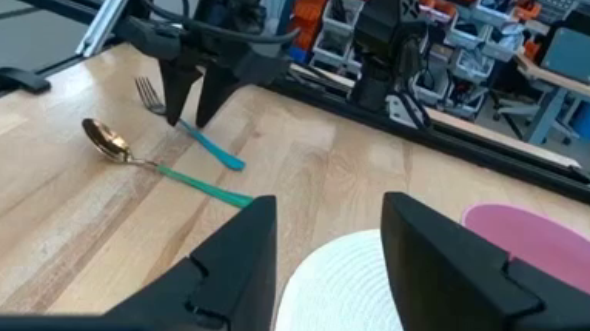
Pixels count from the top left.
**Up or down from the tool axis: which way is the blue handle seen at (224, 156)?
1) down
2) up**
1) down

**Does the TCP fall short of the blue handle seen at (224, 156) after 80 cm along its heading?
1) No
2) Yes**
1) No

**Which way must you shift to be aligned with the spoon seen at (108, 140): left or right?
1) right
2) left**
2) left

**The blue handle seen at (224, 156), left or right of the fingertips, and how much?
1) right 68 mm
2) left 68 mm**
2) left 68 mm

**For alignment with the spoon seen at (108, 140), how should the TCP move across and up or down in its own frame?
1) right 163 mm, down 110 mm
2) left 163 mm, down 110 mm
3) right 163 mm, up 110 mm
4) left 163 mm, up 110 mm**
2) left 163 mm, down 110 mm

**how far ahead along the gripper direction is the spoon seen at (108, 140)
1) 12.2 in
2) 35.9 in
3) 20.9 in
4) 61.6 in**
1) 12.2 in

